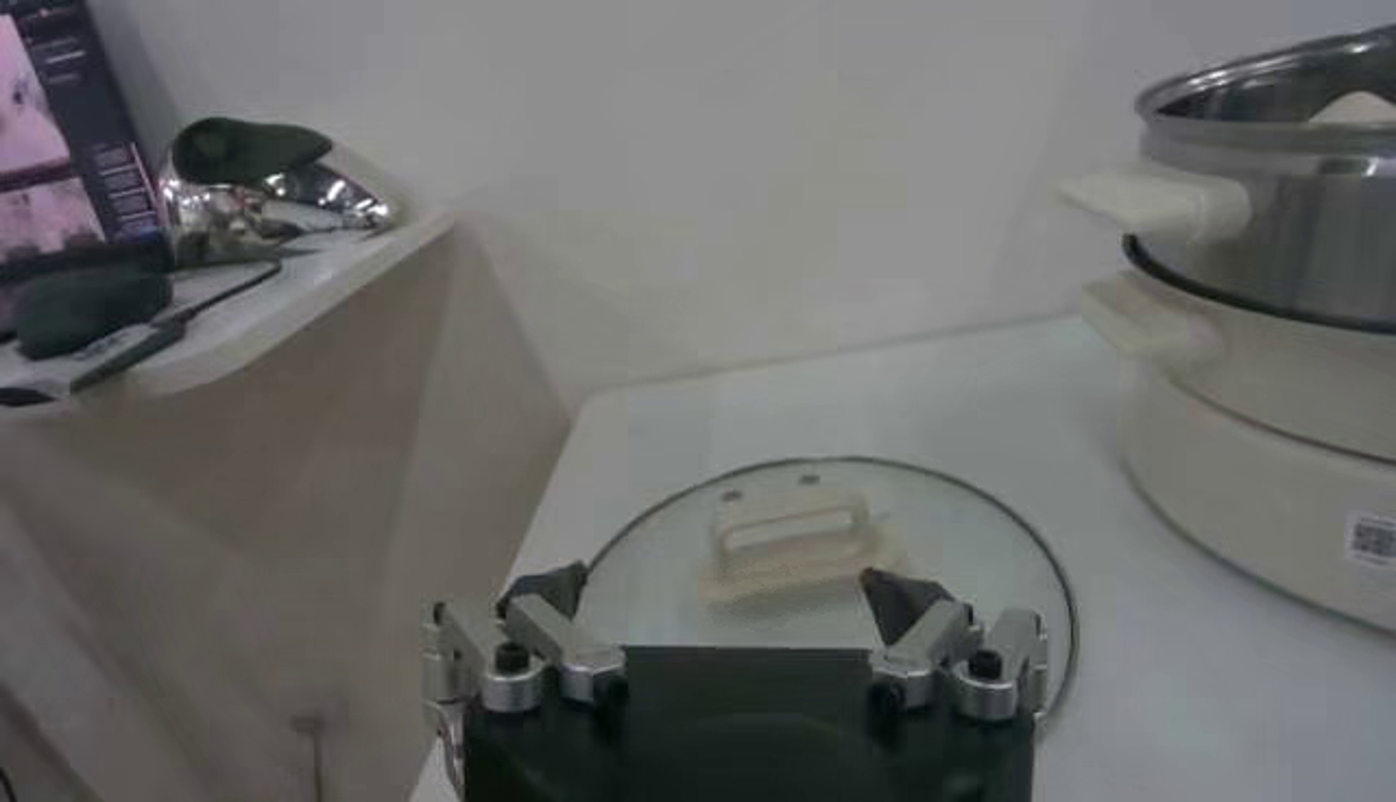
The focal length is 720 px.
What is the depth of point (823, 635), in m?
0.379
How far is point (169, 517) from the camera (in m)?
0.827
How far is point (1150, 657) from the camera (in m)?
0.328
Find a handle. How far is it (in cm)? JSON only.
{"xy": [1161, 201], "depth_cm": 29.8}
